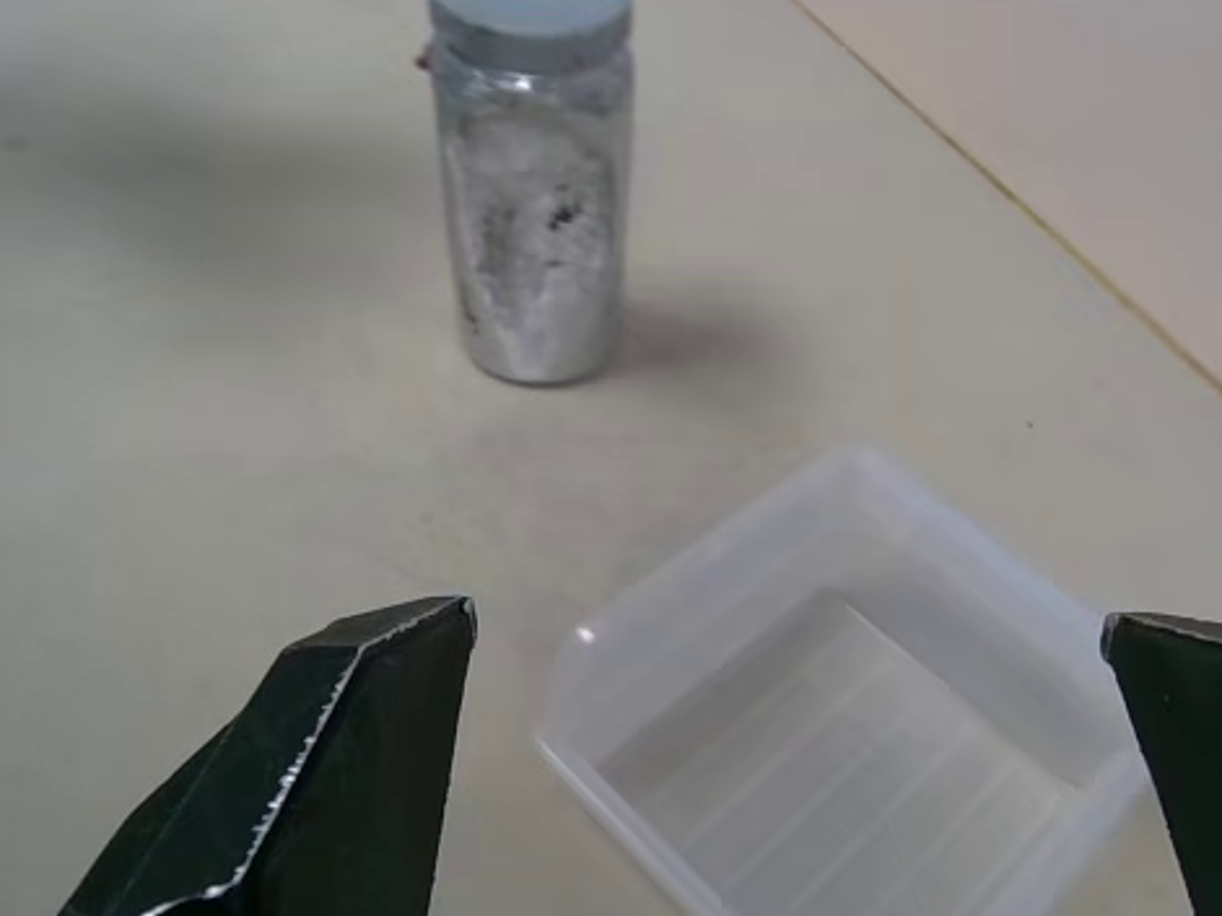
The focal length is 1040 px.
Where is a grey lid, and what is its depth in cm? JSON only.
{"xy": [517, 6], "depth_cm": 24.3}
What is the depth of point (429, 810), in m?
0.088
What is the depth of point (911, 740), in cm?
25.2
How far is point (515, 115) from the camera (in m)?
0.247
